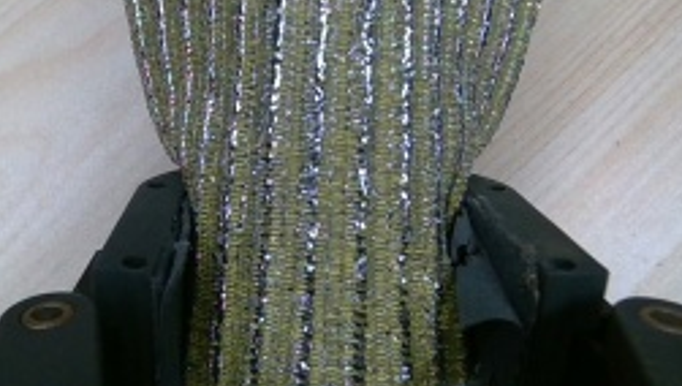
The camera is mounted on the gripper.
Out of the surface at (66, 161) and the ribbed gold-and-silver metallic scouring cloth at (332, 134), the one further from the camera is the surface at (66, 161).
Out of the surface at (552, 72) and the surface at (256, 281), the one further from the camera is the surface at (552, 72).
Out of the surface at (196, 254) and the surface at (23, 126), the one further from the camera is the surface at (23, 126).
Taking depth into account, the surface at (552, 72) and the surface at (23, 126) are 140 mm apart.
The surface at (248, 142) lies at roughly 81 mm from the camera.
